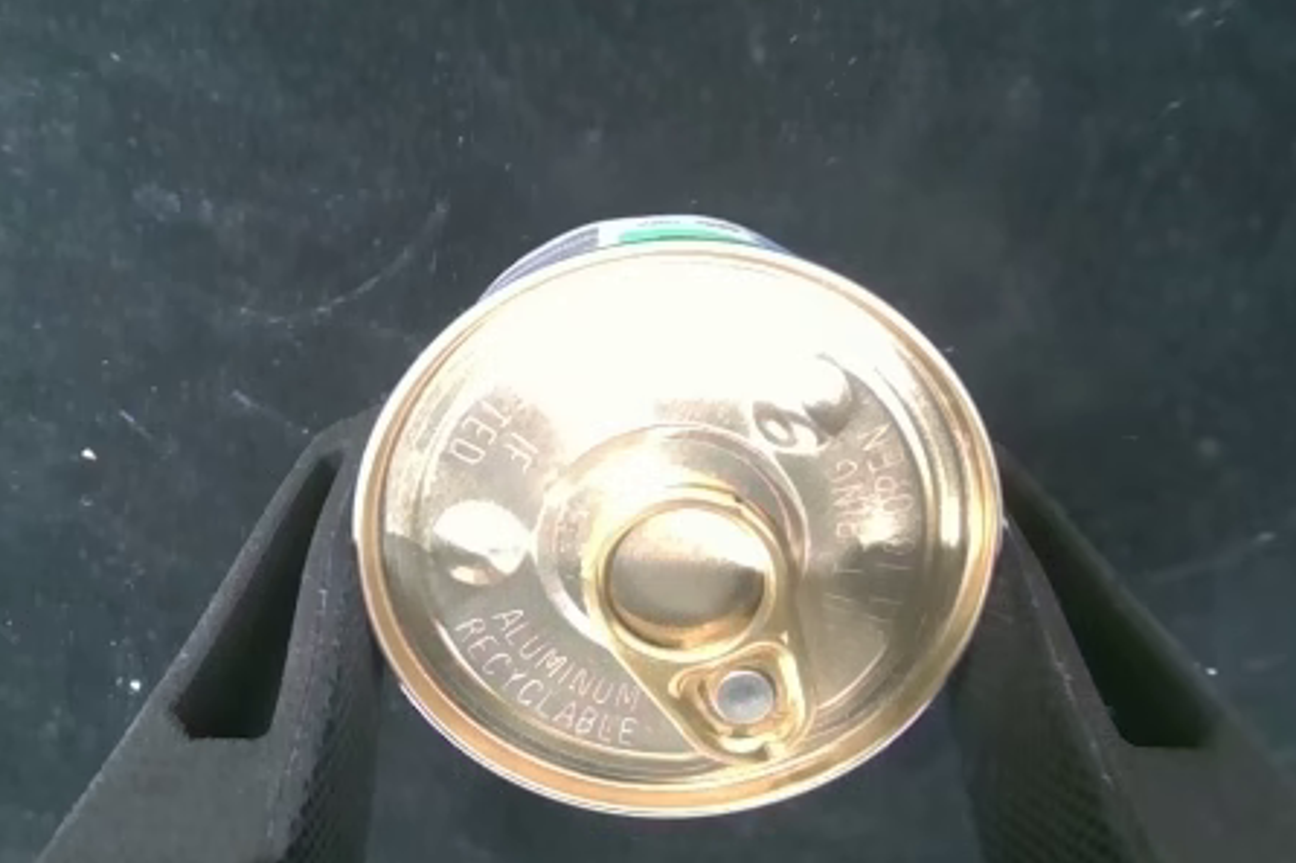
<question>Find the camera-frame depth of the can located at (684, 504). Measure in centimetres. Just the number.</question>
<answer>9.2</answer>
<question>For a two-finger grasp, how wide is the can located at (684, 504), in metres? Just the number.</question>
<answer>0.062</answer>
